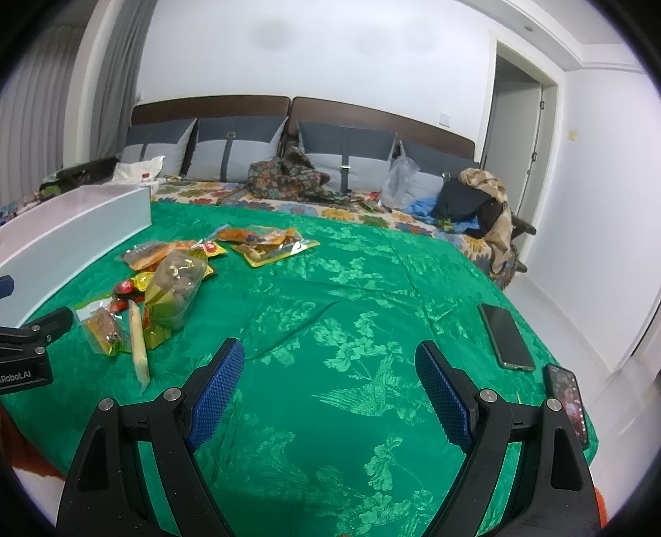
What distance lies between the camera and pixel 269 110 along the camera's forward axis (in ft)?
4.41

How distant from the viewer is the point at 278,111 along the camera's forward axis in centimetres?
135.0

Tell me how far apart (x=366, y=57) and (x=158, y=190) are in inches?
59.81

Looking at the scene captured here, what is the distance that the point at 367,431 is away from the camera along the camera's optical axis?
0.20 m

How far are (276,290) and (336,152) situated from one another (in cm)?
119.8

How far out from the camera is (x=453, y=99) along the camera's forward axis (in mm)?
1340

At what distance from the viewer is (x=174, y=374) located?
0.688 ft

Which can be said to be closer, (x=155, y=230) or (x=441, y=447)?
(x=441, y=447)

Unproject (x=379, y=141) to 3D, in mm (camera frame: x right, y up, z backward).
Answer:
(308, 785, -1359)

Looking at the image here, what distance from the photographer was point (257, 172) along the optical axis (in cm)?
116.4

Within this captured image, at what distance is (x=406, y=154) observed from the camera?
4.516 feet

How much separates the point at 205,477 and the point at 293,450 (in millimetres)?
78

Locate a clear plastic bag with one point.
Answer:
(399, 182)

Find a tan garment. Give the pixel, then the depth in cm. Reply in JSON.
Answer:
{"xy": [502, 235], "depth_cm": 107.6}

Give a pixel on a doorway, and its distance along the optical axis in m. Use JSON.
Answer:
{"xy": [517, 153], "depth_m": 1.821}

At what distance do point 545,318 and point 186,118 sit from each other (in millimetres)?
3110

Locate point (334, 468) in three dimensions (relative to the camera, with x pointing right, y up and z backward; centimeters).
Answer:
(0.6, -15.8, -16.3)

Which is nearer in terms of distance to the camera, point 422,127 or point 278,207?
point 278,207

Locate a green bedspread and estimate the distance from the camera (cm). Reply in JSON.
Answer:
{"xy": [372, 314], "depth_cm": 35.8}

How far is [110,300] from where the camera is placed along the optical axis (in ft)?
0.82

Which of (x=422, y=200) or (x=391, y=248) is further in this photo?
(x=422, y=200)
